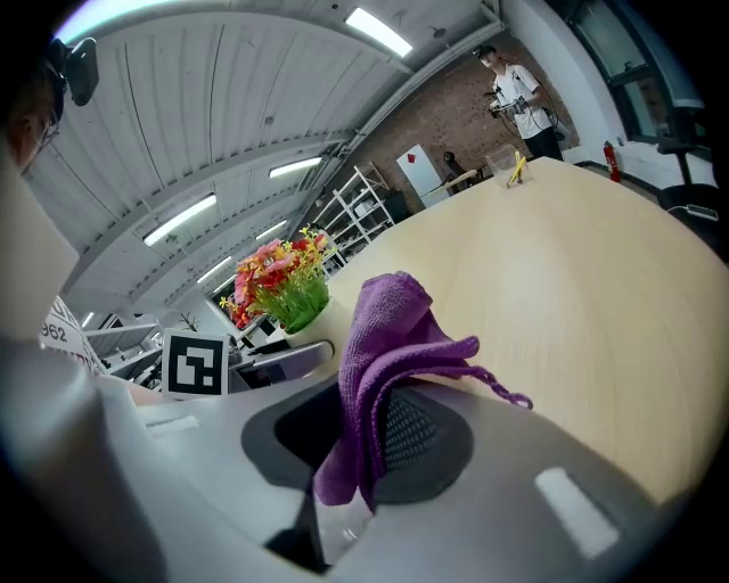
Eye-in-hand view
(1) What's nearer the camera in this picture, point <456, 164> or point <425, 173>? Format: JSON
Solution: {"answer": "point <456, 164>"}
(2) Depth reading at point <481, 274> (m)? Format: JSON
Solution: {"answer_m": 0.21}
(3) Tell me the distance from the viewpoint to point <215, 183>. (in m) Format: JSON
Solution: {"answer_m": 2.04}
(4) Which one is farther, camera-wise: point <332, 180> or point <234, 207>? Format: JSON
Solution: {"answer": "point <332, 180>"}
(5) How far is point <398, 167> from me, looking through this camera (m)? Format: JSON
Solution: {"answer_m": 3.35}
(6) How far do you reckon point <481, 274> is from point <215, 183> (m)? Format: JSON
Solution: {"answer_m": 3.52}
